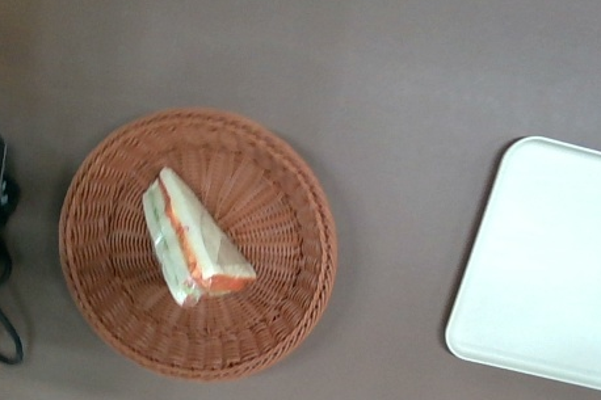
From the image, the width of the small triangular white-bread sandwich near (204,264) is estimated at 7.0 centimetres.
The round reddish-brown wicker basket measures 29.0 centimetres across.
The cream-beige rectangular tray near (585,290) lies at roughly 59.1 centimetres from the camera.
